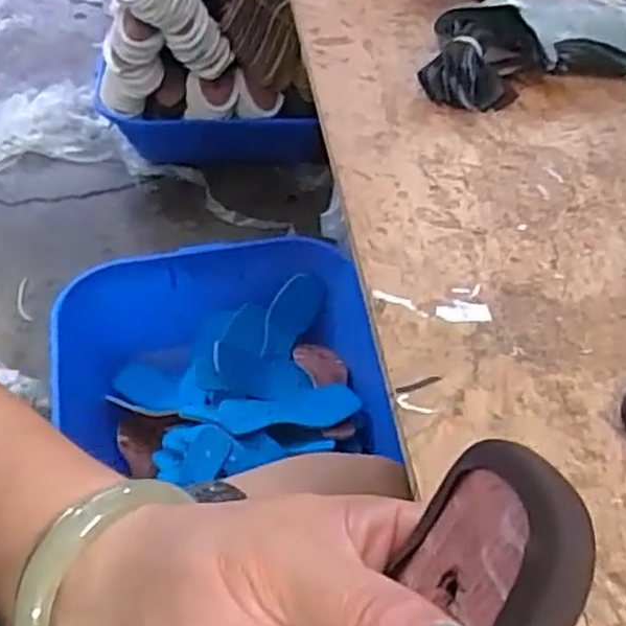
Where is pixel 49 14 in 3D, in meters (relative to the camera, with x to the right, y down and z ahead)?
(-0.831, -0.943, 2.359)

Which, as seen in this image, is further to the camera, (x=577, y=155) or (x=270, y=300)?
(x=270, y=300)

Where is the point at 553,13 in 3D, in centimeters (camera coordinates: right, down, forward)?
(21.7, -27.1, 67.1)

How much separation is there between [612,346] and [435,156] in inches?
8.37

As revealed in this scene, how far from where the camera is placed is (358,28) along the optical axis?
729 millimetres

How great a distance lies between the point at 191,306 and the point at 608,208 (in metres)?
0.874

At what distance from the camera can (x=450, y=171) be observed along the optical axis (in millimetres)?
568

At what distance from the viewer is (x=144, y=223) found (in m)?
1.601

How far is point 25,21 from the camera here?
90.13 inches

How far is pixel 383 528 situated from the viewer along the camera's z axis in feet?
0.649

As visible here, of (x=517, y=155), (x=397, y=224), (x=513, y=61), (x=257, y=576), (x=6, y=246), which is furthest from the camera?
(x=6, y=246)

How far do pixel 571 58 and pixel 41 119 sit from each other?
58.80 inches

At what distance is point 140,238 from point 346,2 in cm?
89.8

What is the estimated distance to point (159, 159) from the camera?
179.1cm

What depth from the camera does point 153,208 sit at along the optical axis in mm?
1643

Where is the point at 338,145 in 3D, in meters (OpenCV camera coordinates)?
(0.020, -0.134, 0.597)

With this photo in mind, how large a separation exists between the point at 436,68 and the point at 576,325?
27.8 centimetres

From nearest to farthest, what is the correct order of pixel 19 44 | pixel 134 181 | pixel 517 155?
1. pixel 517 155
2. pixel 134 181
3. pixel 19 44

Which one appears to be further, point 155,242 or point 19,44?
point 19,44

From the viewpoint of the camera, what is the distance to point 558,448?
0.395m

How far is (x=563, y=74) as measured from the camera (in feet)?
2.237

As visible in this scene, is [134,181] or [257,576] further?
[134,181]

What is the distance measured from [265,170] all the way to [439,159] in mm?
1197
